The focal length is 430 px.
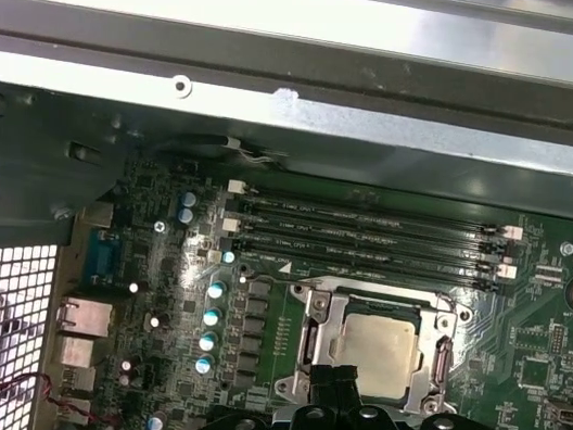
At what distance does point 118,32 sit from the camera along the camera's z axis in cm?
9.4

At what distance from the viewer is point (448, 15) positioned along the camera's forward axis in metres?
0.27

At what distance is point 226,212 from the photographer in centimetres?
23.4

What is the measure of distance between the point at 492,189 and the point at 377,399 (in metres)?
0.13

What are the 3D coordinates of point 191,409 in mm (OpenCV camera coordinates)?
(-53, 109, 241)

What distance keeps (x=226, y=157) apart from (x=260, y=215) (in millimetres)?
36

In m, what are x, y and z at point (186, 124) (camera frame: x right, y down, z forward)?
(-0.040, -0.036, 0.175)

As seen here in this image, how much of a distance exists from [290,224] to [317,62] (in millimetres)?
153

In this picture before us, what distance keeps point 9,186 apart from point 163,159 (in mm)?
112

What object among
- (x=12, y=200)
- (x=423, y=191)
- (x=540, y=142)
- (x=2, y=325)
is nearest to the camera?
(x=540, y=142)

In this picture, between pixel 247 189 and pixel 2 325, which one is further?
pixel 247 189

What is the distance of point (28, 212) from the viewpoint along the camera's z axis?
0.527 ft

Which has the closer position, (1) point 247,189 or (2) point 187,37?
(2) point 187,37

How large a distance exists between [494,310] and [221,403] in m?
0.16

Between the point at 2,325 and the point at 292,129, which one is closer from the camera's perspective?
the point at 292,129

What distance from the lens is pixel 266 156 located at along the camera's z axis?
224mm

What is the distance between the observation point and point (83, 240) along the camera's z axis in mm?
227

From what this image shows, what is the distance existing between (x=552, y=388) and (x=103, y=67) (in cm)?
26.8

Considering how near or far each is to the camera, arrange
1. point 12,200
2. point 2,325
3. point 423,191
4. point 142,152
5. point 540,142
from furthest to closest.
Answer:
point 142,152, point 423,191, point 2,325, point 12,200, point 540,142

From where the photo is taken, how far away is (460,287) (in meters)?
0.23

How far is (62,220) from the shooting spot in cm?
20.8

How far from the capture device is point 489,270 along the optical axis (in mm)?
228

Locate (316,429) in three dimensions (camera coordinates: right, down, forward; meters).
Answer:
(0.007, 0.053, 0.105)
